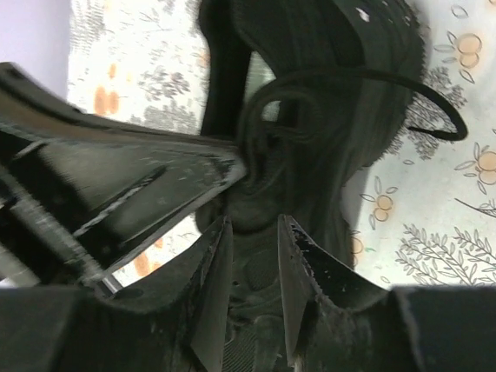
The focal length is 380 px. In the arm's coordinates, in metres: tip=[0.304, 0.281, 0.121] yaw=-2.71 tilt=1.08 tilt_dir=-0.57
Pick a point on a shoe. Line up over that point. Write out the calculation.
Shoe: pixel (327, 26)
Spot straight below the gripper: (386, 199)
Gap right in the picture ≈ 0.009 m (as if seen from straight overhead; perspective puts the point's pixel left of the landing spot)
Gap up in the picture ≈ 0.083 m
Picture right, in the arm's axes = (cos(yaw), sin(yaw)) = (cos(-2.71), sin(-2.71)) = (-0.908, -0.418)
Picture up, in the arm's axes = (-sin(yaw), cos(yaw)) = (0.418, -0.908)
Move = gap right * picture right + gap up * picture up = 0.009 * (-0.908, -0.418) + 0.083 * (0.418, -0.908) = (0.027, -0.079) m
New position = tip + move = (0.304, 0.281) + (0.027, -0.079) = (0.331, 0.202) m
Length of the move = sqrt(0.027^2 + (-0.079)^2) = 0.083 m
Lined up before moving (within 0.02 m)? 0.083 >= 0.02, so no
